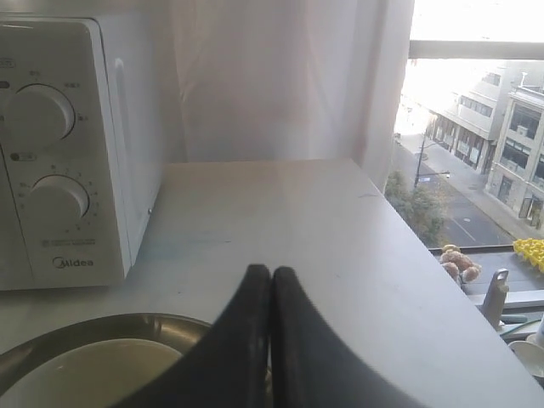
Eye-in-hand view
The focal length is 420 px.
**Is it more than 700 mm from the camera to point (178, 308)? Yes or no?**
no

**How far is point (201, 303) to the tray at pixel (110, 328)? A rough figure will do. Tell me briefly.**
About 90 mm.

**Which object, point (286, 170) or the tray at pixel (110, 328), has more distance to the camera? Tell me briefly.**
Farther: point (286, 170)

